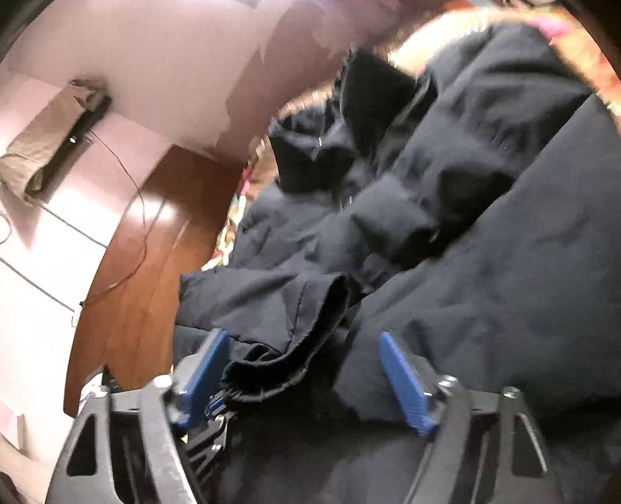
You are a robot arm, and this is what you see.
Query: How far would I have to move to get from the surface at (x=173, y=232) to the surface at (x=149, y=167) in a straight line?
1: 0.401 m 2: 0.189 m
Result: 1: 0.401 m
Query: Guess how far the surface at (x=280, y=307) is from the lens.
1: 0.254 m 2: 0.166 m 3: 0.390 m 4: 0.597 m
Result: 2: 0.166 m
Query: quick q: the surface at (x=305, y=254) under 0.1 m from the cam?
1: Yes 2: No
Result: 2: No
Query: How much further away from here is the surface at (x=173, y=232) than the surface at (x=201, y=437)?
1: 0.812 m 2: 0.551 m 3: 0.374 m
Result: 1: 0.812 m
Query: Which sits further from the lens, the surface at (x=482, y=214) or the surface at (x=149, y=167)?
1: the surface at (x=149, y=167) 2: the surface at (x=482, y=214)
Result: 1: the surface at (x=149, y=167)
Query: The surface at (x=482, y=214) is how far from the surface at (x=201, y=437)?
1: 0.277 m 2: 0.505 m 3: 0.922 m
Result: 1: 0.277 m
